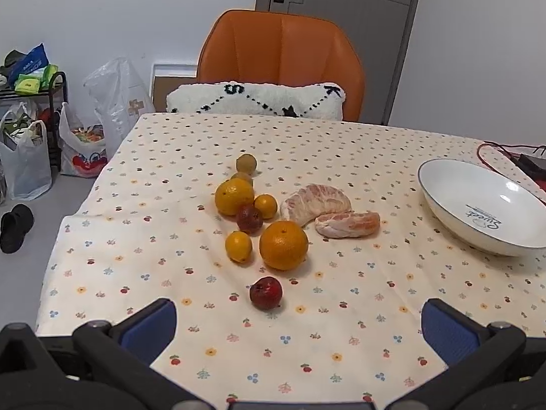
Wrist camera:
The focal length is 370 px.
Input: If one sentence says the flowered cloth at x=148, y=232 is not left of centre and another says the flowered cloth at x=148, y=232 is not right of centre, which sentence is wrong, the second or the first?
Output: the first
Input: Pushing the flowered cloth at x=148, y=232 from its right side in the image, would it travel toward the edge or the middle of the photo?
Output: the edge
